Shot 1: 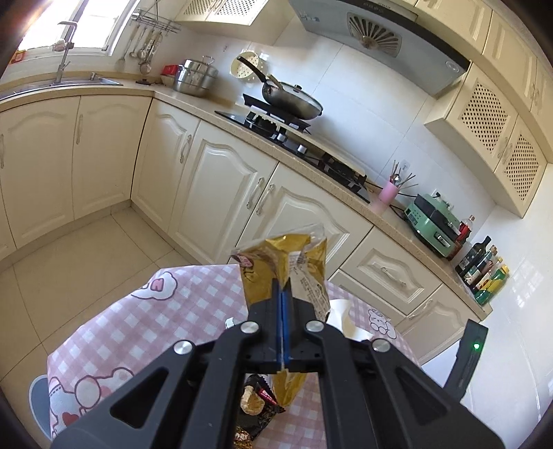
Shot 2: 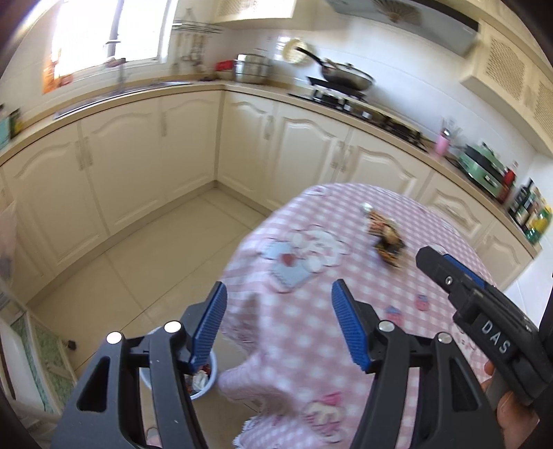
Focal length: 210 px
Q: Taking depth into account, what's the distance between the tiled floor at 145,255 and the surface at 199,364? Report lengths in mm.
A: 1181 mm
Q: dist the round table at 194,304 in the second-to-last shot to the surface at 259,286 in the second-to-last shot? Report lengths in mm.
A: 142 mm
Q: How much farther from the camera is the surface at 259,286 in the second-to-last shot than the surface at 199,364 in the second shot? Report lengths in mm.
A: 61 mm
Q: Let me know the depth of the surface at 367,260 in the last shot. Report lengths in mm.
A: 285 mm
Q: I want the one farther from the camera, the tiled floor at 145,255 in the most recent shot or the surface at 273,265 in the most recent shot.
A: The tiled floor at 145,255 in the most recent shot
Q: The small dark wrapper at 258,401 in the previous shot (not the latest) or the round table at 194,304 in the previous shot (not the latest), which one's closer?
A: The small dark wrapper
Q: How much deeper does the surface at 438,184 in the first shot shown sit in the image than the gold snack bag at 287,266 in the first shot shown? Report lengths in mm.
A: 888 mm
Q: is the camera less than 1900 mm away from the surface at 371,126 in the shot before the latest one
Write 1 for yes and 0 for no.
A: 1
